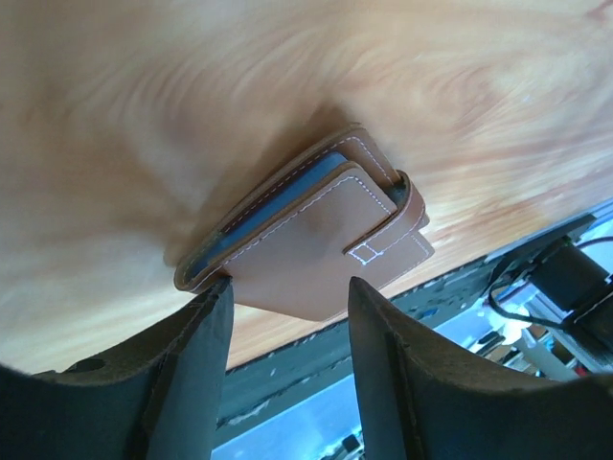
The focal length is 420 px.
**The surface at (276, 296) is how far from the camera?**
165 mm.

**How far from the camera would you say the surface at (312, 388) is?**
339 mm.

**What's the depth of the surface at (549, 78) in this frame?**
201 mm.

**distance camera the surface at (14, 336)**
121 mm.

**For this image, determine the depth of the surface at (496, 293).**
473 mm.

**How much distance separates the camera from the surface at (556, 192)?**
363 mm.

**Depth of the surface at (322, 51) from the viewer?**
112 mm.

